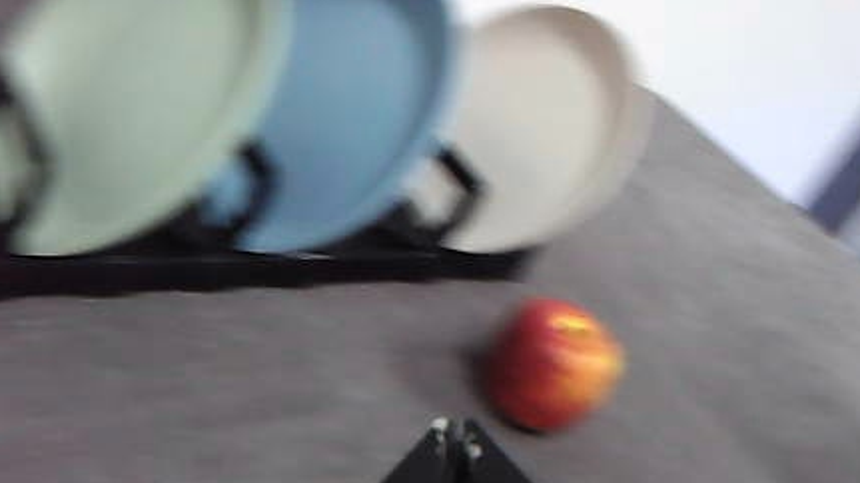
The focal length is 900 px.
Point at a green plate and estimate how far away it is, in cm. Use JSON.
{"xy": [142, 76], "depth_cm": 50.0}
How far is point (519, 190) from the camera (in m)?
0.621
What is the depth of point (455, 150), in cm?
65.0
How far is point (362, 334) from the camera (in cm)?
54.8
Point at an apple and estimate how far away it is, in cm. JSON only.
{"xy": [555, 364], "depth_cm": 50.9}
